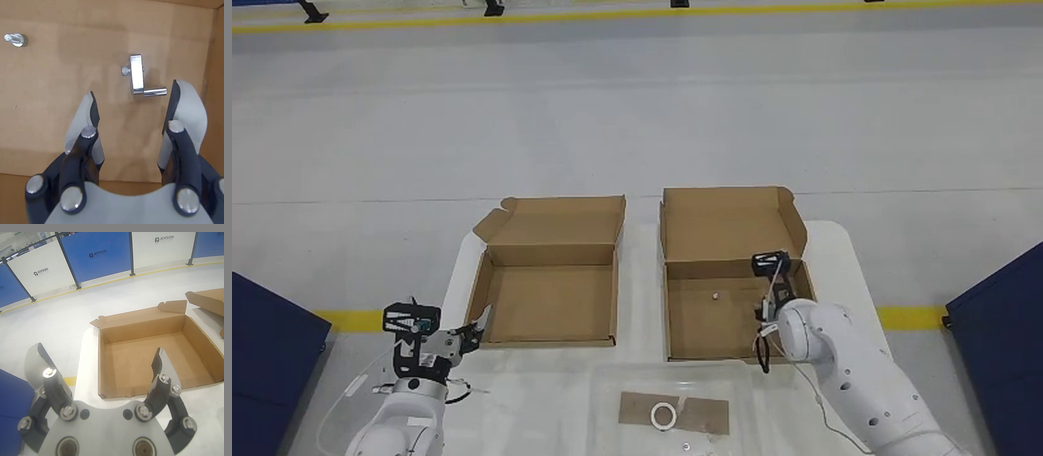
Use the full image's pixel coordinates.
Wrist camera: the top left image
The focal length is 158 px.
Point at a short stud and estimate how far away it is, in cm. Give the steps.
Pixel: (15, 40)
Edge pixels: (4, 37), (27, 42)
Size in the image = √((27 - 4)² + (42 - 37)²) = 24 px
Physical size ≈ 2.0 cm
Depth = focal length · physical size / size in the image = 158 · 2.0 / 24 = 13.2 cm
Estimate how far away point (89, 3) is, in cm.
14.9
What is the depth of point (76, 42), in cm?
15.4
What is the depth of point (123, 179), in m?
0.182
